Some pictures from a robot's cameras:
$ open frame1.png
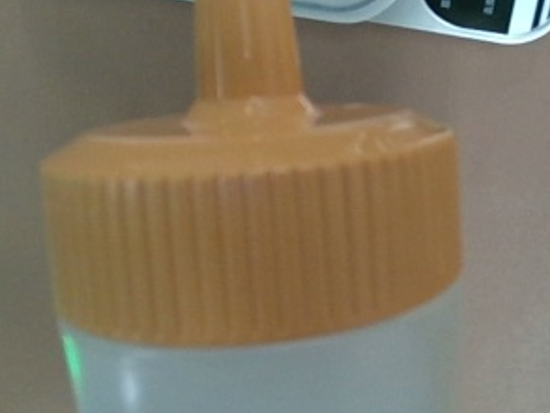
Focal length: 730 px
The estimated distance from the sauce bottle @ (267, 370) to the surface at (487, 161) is 22.8 centimetres.
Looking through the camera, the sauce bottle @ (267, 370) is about 7.7 centimetres away.
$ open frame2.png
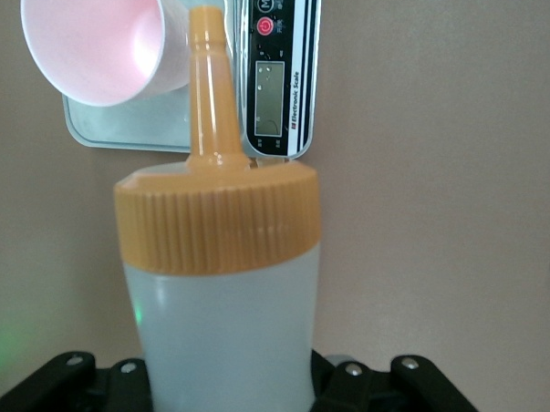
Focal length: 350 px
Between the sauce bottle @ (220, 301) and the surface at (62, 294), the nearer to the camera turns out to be the sauce bottle @ (220, 301).
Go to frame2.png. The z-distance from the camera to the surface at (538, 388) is 32.2 centimetres.
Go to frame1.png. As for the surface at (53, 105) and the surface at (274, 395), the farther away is the surface at (53, 105).
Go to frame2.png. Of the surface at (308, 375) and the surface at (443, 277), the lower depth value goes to the surface at (308, 375).
